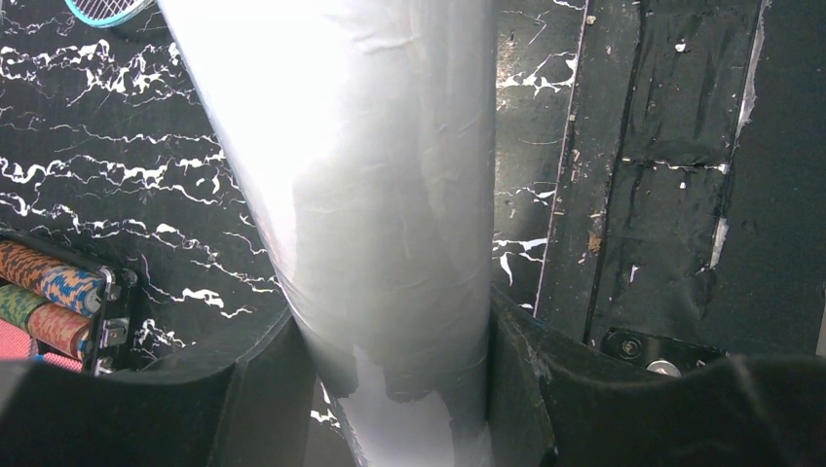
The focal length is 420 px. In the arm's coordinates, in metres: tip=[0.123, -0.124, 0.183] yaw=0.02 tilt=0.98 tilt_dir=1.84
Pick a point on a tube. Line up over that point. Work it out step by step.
Tube: at (345, 85)
Spot straight below the gripper: (484, 273)
Error right in the picture ≈ 0.024 m, ignoring height (the point only appears left of the landing spot because of the viewpoint)
Error up in the picture ≈ 0.036 m
Picture right, in the arm's axes = (cos(yaw), sin(yaw)) = (cos(0.02), sin(0.02)) = (1.000, 0.020)
Picture up, in the arm's axes = (-sin(yaw), cos(yaw)) = (-0.020, 1.000)
Move = error right × picture right + error up × picture up = 0.024 × (1.000, 0.020) + 0.036 × (-0.020, 1.000) = (0.023, 0.036) m
Target = tip + move = (0.123, -0.124) + (0.023, 0.036) = (0.146, -0.088) m
Distance to move = √(0.023² + 0.036²) = 0.043 m
Lined up before moving (within 0.02 m)? 0.043 ≥ 0.02, so no
